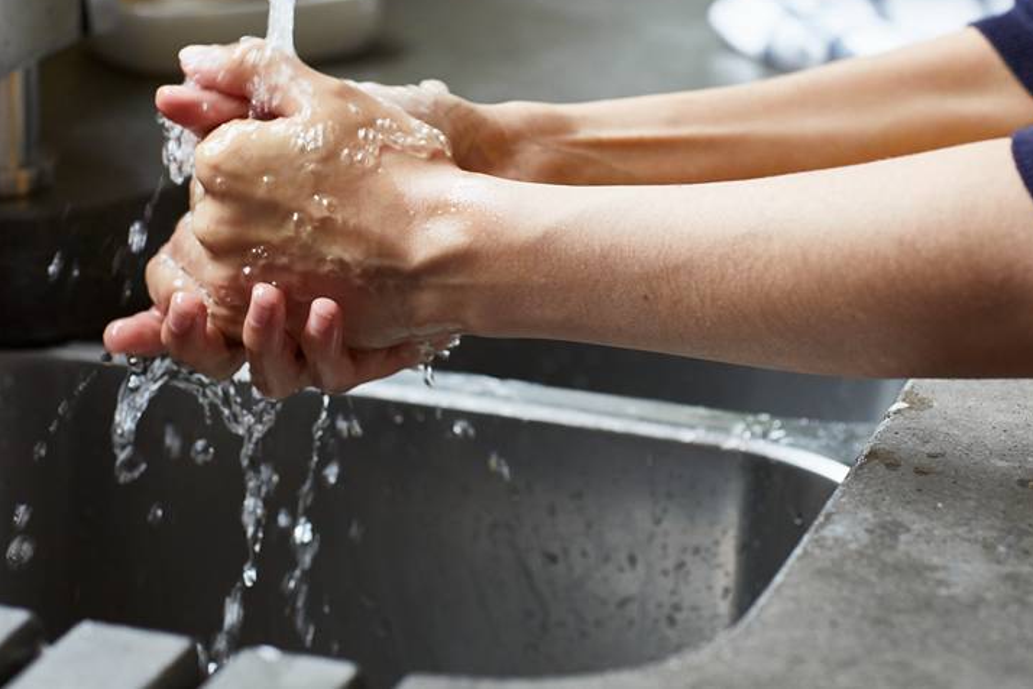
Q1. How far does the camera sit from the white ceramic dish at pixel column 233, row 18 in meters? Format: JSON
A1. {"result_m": 1.64}

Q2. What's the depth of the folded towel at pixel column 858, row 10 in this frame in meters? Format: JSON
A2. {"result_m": 1.76}

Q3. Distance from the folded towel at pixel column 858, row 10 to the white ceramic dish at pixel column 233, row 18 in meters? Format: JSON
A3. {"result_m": 0.35}

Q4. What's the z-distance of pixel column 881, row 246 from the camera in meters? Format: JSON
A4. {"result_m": 1.16}

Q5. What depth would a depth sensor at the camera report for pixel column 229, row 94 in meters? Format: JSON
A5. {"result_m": 1.37}

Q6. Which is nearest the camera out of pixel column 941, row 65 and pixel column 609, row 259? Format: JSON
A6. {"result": "pixel column 609, row 259"}

